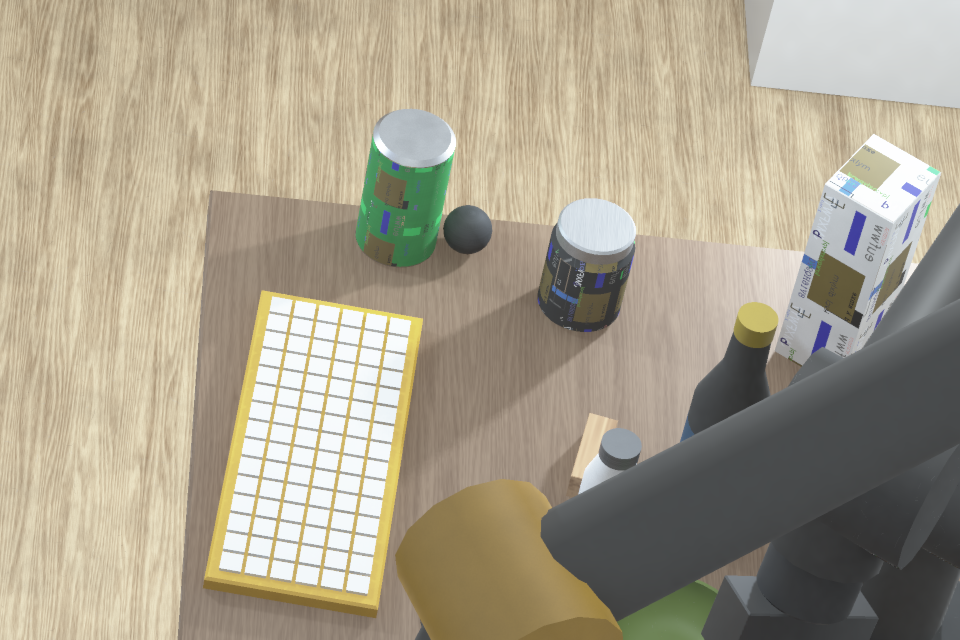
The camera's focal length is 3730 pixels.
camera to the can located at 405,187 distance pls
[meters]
2.94 m
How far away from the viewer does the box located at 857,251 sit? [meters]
2.89 m
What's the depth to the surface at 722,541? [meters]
1.91 m
